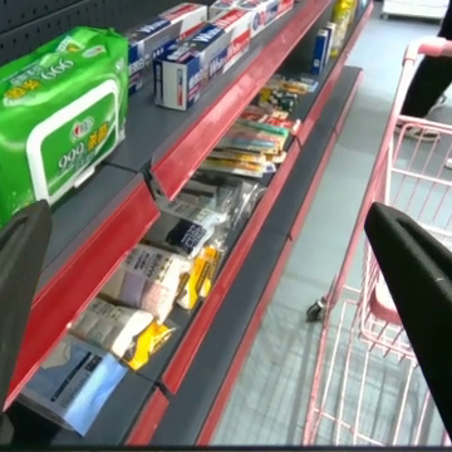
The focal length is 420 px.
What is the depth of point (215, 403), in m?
1.046
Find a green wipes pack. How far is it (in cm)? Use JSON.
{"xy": [30, 119], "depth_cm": 29.8}
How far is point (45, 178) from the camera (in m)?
0.328
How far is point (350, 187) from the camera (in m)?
1.815
